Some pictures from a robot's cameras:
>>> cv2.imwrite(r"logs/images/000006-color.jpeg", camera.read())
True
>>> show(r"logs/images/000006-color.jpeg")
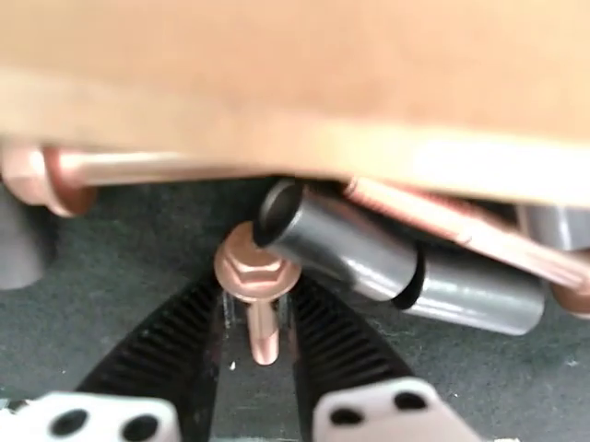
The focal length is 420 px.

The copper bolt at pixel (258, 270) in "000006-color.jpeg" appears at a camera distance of 9.4 cm.
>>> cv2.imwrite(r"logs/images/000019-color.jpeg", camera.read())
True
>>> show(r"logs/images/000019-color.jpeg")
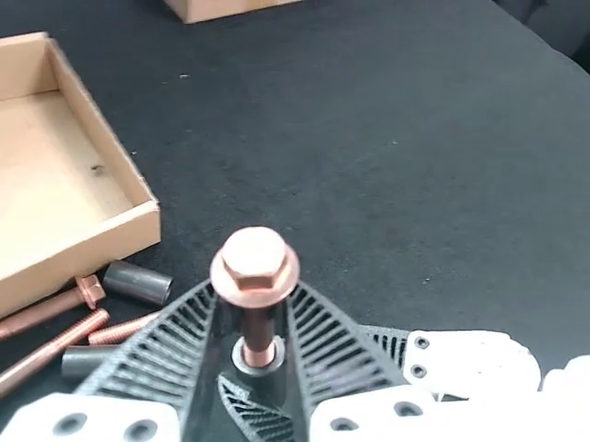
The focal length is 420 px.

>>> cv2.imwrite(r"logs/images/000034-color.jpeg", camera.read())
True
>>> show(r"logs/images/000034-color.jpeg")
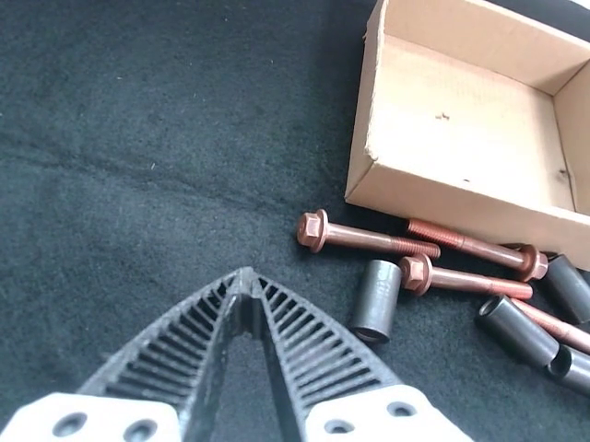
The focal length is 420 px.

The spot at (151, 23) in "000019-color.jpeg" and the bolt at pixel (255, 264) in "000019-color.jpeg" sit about 33.8 cm from each other.
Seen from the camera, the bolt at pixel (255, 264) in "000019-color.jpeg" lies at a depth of 9.8 cm.
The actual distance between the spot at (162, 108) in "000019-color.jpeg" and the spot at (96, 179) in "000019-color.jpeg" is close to 8.0 cm.
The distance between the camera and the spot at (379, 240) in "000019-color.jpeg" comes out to 30.6 cm.
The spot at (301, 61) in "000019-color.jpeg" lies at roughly 39.5 cm from the camera.
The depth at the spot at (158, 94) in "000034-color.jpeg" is 21.8 cm.
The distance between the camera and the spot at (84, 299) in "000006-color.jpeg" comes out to 13.4 cm.
